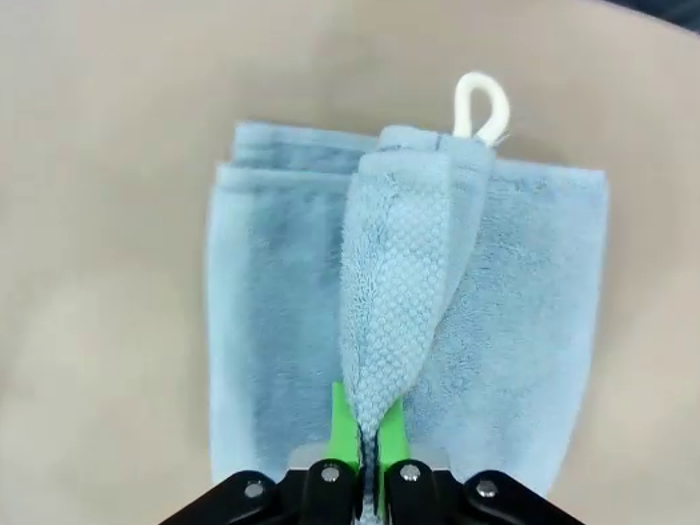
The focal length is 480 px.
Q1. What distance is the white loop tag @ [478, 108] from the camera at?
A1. 207 millimeters.

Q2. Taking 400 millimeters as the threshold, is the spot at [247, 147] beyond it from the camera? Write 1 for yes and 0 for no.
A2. 0

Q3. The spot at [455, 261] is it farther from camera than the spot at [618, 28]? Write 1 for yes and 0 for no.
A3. 0

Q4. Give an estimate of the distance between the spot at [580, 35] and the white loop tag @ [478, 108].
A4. 74 millimeters.

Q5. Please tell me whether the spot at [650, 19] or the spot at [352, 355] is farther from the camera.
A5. The spot at [650, 19].

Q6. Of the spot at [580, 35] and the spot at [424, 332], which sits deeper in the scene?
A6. The spot at [580, 35].

